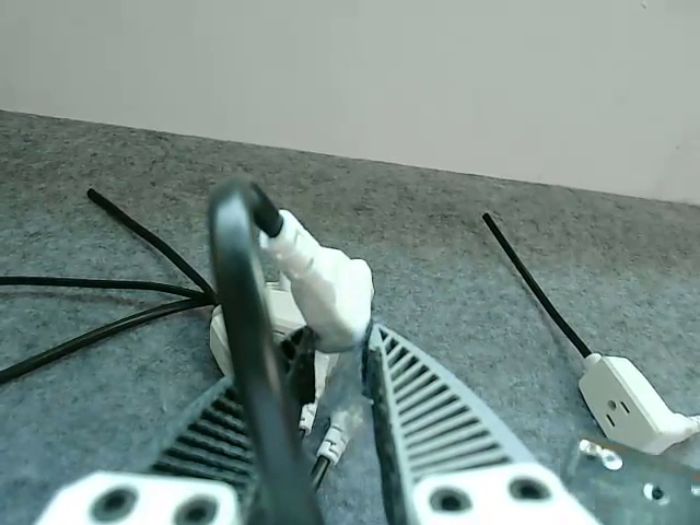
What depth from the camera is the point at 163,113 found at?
1.176 feet

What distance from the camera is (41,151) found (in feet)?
1.042

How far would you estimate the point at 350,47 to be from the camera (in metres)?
0.345

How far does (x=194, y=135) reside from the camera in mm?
372

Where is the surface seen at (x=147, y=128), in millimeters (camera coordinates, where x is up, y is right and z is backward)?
(97, -149, -364)

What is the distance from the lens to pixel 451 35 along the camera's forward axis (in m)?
0.346

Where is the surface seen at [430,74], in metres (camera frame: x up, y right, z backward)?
(0.137, 0.059, -0.364)

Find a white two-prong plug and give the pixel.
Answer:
(323, 287)

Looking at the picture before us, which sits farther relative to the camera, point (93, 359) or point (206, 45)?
point (206, 45)

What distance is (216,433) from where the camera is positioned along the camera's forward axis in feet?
0.301

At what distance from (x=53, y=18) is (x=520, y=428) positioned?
36.8 centimetres

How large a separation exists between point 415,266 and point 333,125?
0.136 metres

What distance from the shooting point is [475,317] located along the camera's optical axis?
300mm

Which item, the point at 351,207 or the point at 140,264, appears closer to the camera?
the point at 140,264

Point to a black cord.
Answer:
[246,328]

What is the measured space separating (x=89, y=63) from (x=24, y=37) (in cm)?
4.0

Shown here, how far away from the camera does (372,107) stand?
1.235 feet

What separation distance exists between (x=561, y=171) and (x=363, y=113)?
0.189m

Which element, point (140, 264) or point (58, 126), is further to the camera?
point (58, 126)
